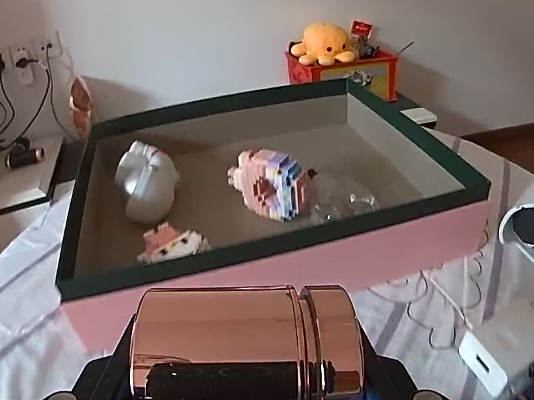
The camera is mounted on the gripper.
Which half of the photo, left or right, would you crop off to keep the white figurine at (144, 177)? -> right
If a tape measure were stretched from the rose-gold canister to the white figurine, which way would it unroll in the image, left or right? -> left
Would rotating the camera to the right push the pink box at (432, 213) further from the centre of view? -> no
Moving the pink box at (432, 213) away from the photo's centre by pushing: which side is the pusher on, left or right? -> left
